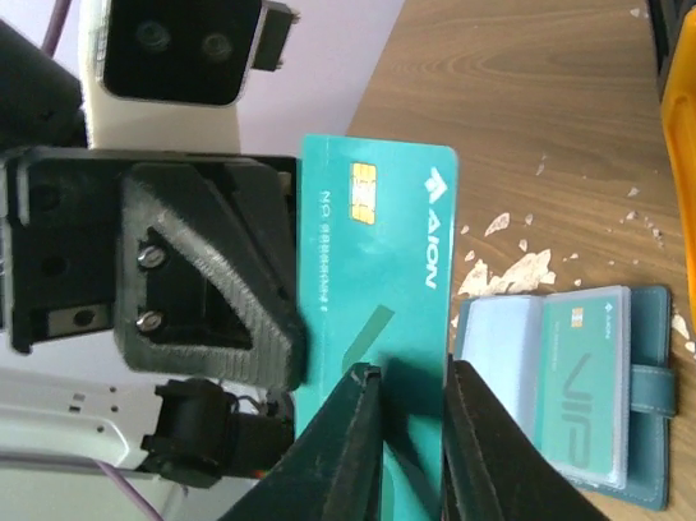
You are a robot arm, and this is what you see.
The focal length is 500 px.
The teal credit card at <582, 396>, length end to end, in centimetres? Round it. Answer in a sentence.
End to end, the teal credit card at <582, 396> spans about 9 centimetres.
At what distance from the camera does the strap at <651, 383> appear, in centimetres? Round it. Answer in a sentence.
In camera coordinates, the strap at <651, 383> has a depth of 23 centimetres.
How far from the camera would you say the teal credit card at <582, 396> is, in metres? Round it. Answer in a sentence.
From where the picture was taken, the teal credit card at <582, 396> is about 0.26 metres away.
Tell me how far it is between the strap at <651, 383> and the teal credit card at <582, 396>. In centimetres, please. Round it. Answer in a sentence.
The real-world distance between the strap at <651, 383> and the teal credit card at <582, 396> is approximately 4 centimetres.
